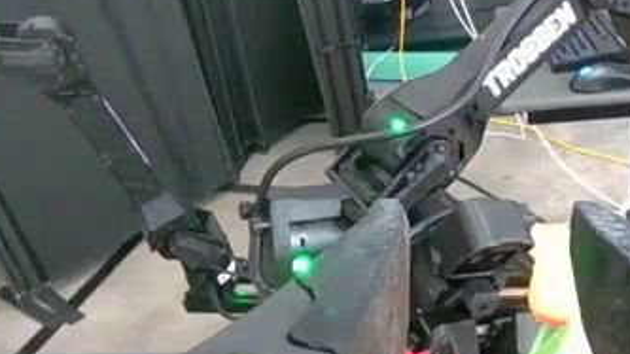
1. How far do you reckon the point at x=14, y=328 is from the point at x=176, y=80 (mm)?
I'd say 1024 millimetres.
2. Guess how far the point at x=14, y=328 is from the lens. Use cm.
239.4 centimetres or so.
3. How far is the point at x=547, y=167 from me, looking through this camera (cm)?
Close to 244.8 centimetres.
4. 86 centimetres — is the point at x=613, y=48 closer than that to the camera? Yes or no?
No.
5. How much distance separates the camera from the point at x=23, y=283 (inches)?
Maybe 96.0 inches.
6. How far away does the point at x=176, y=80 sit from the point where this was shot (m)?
It's 2.568 metres away.
